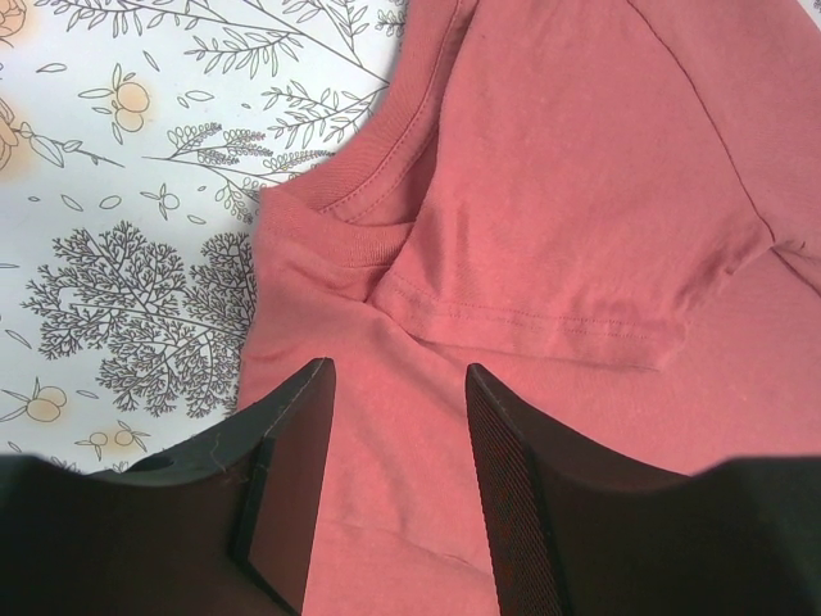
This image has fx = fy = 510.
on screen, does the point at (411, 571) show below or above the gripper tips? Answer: below
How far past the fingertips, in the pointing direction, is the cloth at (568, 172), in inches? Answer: 4.6 inches
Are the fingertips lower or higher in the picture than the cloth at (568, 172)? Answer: lower
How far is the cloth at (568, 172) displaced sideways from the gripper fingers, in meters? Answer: right: 0.079 meters
